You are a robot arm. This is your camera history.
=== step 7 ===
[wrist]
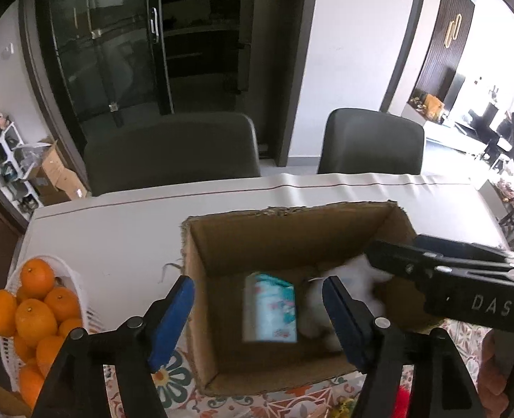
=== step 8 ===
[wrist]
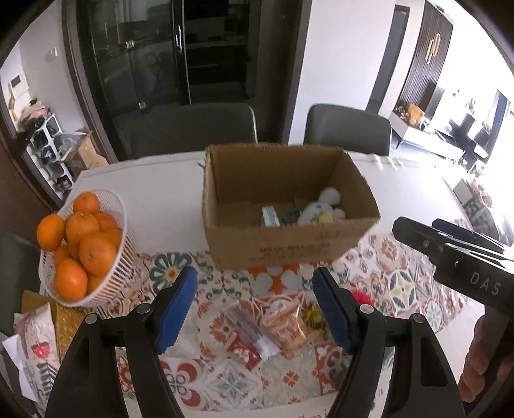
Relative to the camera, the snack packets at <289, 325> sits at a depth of 259 millimetres.
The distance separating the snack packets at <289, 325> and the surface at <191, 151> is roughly 490 millimetres.
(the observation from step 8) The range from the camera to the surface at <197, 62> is 1125 millimetres.
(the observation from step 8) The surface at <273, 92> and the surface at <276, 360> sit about 1617 millimetres from each other.
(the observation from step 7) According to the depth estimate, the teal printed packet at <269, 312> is 187 millimetres from the camera.
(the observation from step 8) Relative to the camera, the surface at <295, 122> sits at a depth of 1318 millimetres.
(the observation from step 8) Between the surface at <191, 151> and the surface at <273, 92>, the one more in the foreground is the surface at <191, 151>.
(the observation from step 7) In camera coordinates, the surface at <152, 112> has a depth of 1137 millimetres.
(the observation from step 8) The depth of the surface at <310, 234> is 237 millimetres.
